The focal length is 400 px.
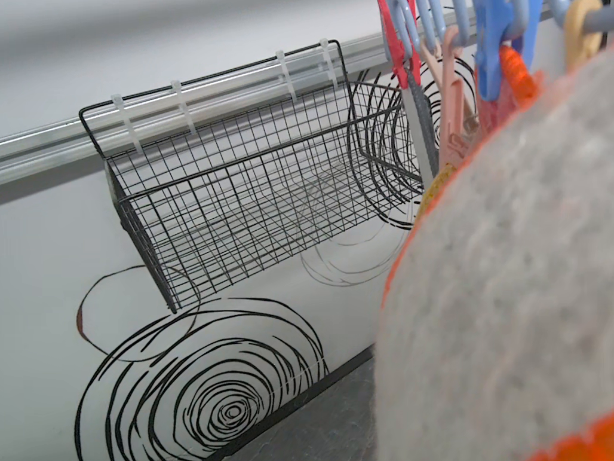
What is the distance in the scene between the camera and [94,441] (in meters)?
0.540

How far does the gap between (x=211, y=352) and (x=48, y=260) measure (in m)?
0.204

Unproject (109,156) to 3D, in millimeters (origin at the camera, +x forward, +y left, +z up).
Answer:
(417, 169, 60)

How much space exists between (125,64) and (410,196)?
39.8cm

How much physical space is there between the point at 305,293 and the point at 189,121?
0.275 meters

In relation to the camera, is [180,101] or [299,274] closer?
[180,101]

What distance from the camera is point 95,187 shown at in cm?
46.1

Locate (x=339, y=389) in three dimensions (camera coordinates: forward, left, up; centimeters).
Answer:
(58.1, -5.0, -21.9)

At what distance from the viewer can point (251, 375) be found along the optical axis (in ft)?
1.974

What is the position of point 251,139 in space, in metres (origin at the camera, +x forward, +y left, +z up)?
(0.478, 0.056, 0.093)

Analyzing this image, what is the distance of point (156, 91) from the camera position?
1.365ft

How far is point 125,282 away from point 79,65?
0.208 m

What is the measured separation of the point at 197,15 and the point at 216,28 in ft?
0.060

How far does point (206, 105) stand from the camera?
437mm

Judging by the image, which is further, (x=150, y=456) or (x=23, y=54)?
(x=150, y=456)

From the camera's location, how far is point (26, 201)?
0.443 metres

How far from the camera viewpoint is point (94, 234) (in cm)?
47.6

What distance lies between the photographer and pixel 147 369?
0.542 m

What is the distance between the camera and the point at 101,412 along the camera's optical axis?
1.753 feet

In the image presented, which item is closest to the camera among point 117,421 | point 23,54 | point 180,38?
point 23,54

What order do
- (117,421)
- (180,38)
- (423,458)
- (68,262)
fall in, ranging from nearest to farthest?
(423,458), (180,38), (68,262), (117,421)

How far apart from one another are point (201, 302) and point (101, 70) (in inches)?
10.16

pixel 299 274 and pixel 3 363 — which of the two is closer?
pixel 3 363
